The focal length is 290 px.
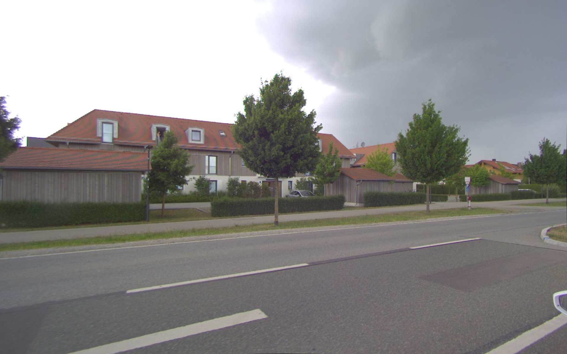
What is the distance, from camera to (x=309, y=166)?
46.3ft

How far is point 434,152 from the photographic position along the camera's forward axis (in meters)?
18.6

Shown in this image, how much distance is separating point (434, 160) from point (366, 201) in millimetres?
7647

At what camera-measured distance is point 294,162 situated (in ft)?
48.5

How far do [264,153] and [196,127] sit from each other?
2361cm

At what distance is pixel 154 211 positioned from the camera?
22238mm

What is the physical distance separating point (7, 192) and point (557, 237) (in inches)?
873

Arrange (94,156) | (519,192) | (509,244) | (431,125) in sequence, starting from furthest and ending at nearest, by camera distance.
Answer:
(519,192) → (431,125) → (94,156) → (509,244)

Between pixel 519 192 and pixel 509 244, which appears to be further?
pixel 519 192

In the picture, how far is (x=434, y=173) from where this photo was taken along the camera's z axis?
1986 centimetres

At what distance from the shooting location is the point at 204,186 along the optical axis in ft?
105

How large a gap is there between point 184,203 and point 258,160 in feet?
51.7

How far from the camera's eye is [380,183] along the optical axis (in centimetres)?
2851

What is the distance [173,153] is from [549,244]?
19.8 metres

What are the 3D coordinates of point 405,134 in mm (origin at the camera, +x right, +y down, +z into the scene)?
(8753, -3140, 21298)

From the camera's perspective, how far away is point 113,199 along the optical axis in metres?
16.7

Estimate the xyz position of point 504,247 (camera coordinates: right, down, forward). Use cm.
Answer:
(517, 155, 686)

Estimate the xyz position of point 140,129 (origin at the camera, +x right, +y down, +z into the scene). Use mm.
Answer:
(-16158, -5239, 32264)

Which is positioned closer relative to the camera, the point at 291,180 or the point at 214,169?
the point at 214,169

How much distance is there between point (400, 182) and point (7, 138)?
5107 centimetres

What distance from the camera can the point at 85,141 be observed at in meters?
27.8

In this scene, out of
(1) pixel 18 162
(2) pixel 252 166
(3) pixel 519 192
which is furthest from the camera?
(3) pixel 519 192
